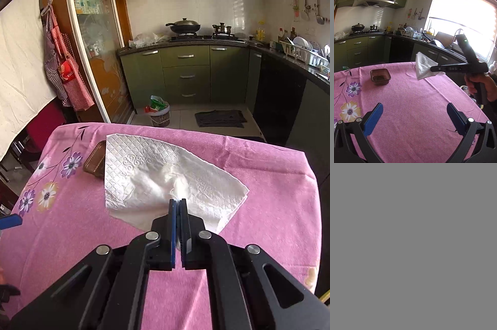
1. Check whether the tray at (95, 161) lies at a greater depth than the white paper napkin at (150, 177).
yes
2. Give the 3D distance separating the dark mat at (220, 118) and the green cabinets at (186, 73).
0.57 m
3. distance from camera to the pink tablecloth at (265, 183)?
0.19 m
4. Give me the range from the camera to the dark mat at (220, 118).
1.47 m
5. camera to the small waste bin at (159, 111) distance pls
1.37 m
